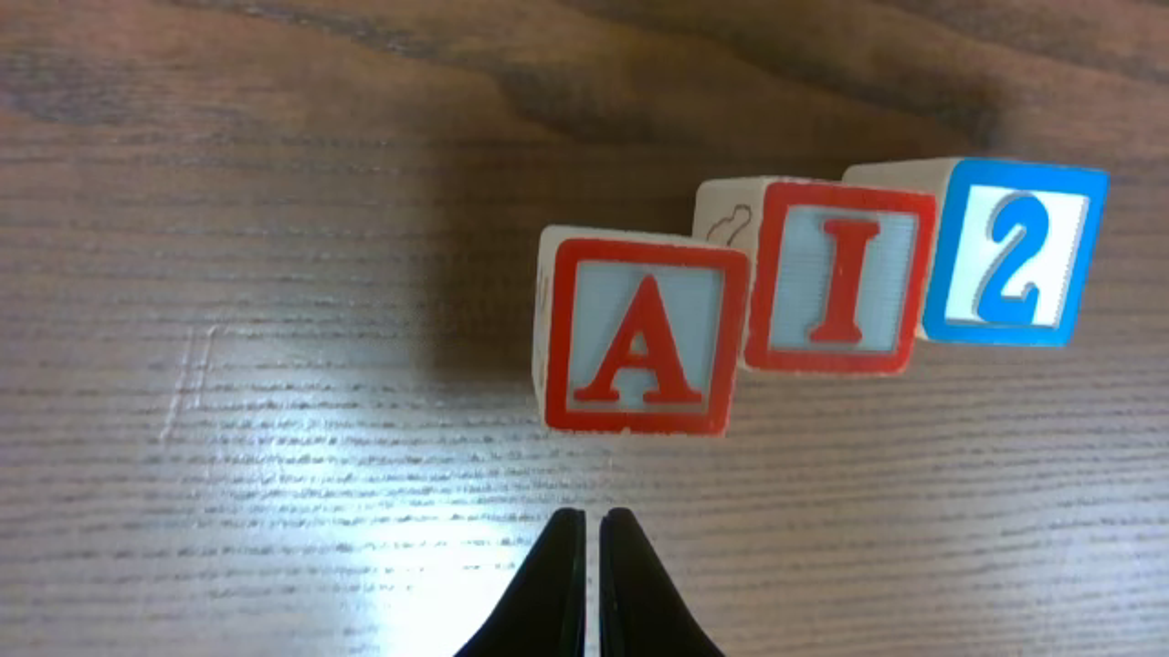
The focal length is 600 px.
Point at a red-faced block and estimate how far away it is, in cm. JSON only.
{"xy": [833, 238], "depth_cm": 8.9}
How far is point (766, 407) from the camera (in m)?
0.128
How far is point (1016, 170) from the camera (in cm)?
9.2
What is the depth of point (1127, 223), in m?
0.132
